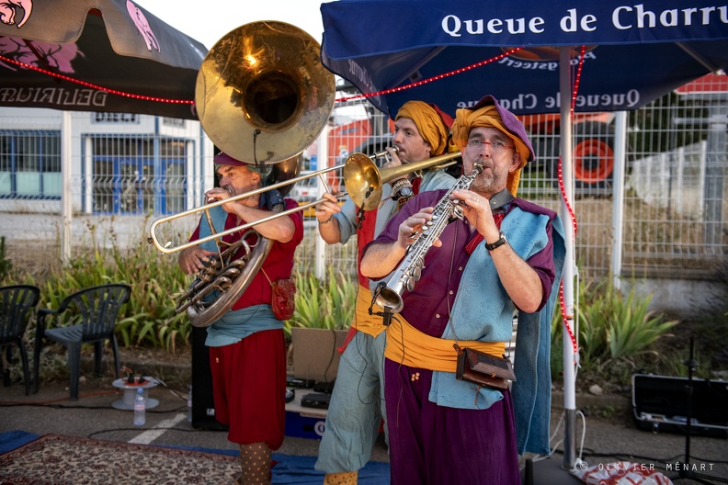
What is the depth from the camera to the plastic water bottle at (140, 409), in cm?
485.5
